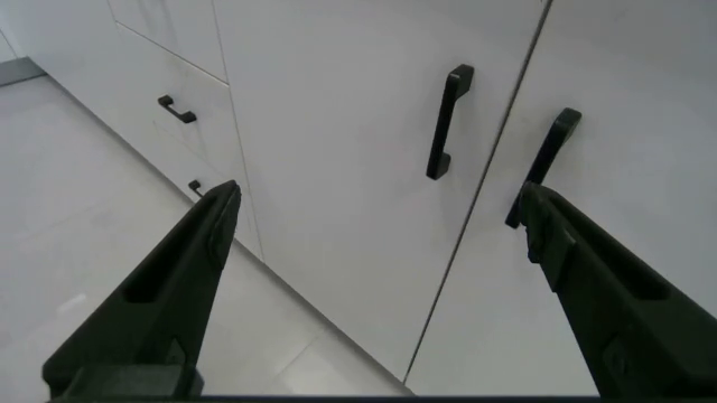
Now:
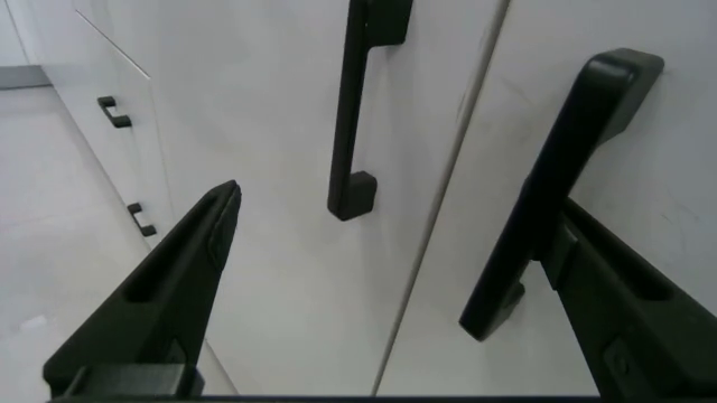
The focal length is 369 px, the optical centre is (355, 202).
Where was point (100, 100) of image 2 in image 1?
[160, 99]
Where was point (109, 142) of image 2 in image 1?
[154, 131]
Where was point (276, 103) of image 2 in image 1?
[375, 115]
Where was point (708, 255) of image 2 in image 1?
[595, 180]
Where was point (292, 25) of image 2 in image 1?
[392, 76]
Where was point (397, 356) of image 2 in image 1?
[464, 246]
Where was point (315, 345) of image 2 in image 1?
[402, 253]
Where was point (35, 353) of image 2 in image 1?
hidden
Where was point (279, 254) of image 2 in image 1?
[373, 203]
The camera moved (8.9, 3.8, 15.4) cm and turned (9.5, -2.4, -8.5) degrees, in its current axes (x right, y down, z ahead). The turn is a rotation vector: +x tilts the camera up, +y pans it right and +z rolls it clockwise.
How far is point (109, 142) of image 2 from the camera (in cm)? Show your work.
In image 1: (154, 131)
Lens distortion: small
With the camera's turn undone = (154, 131) rotated by (-9.5, 2.4, 8.5) degrees = (186, 167)
Disparity in x = 186 - 109 = 77 px
Pixels from centre = 186 - 355 = -169 px
Depth = (focal length * move right - pixels from centre * move ahead) / disparity = (369 * 8.9 - (-169) * 15.4) / 77 = (3284.1 - (-2602.6)) / 77 = 5886.7 / 77 = 76.5 cm
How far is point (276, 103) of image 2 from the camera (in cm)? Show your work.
In image 1: (375, 115)
Lens distortion: small
With the camera's turn undone = (375, 115) rotated by (-9.5, 2.4, 8.5) degrees = (398, 182)
Disparity in x = 398 - 276 = 122 px
Pixels from centre = 398 - 355 = 43 px
Depth = (focal length * move right - pixels from centre * move ahead) / disparity = (369 * 8.9 - 43 * 15.4) / 122 = (3284.1 - 662.2) / 122 = 2621.9 / 122 = 21.5 cm
